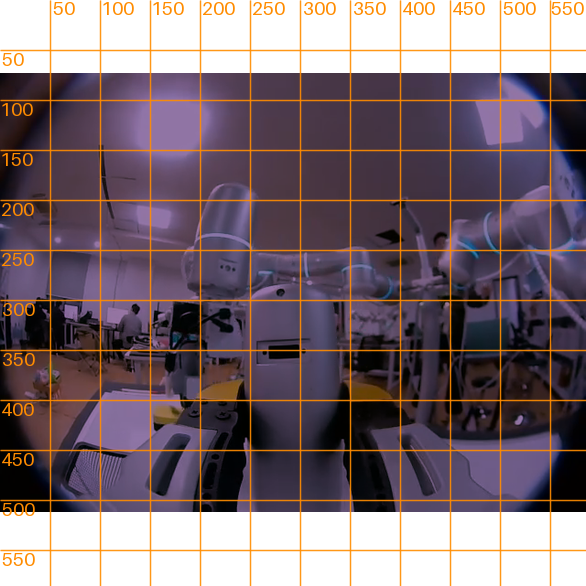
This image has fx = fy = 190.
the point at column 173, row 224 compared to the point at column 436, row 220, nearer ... point at column 436, row 220
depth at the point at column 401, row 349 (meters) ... 3.13
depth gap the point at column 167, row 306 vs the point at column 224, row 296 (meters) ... 3.83
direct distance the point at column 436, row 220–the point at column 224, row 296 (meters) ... 3.29
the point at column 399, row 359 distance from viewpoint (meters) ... 3.08
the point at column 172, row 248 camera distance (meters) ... 3.33
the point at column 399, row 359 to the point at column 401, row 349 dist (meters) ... 0.19
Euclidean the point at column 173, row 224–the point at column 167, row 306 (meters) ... 2.36
